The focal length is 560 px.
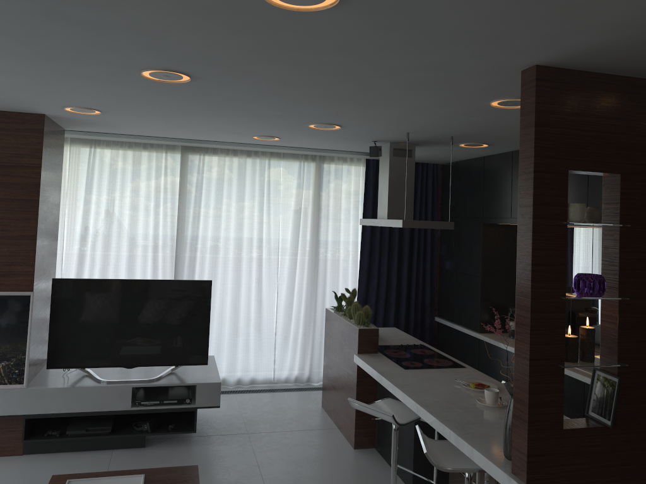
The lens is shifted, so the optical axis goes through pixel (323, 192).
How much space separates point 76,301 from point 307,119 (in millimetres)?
2331

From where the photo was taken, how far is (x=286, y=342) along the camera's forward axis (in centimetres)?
611

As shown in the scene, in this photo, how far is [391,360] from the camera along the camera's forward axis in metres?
4.35

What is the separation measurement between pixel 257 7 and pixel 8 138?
312 centimetres

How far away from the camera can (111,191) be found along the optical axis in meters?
5.73

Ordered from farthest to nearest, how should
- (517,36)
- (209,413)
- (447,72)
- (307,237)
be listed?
(307,237), (209,413), (447,72), (517,36)

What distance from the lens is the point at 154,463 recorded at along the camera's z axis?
4.08 metres

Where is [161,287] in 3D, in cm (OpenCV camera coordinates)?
(-132, 78, 456)

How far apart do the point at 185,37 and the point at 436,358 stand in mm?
3297

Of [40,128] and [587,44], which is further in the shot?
[40,128]

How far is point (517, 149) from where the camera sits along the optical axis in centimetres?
512

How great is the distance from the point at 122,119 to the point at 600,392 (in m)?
3.67

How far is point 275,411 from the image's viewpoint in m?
5.27

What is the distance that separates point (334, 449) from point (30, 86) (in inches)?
136

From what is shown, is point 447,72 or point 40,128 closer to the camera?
point 447,72

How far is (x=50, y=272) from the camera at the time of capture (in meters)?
4.72

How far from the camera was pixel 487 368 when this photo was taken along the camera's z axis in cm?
542

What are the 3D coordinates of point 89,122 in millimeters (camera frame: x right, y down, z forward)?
(-1917, -573, 4569)

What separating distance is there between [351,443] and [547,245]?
9.51 ft

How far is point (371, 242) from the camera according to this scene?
641 cm

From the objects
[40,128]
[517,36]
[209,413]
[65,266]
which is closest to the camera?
[517,36]

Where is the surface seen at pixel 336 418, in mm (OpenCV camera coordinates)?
(121, 2020, 4980)

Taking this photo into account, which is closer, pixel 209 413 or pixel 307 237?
pixel 209 413
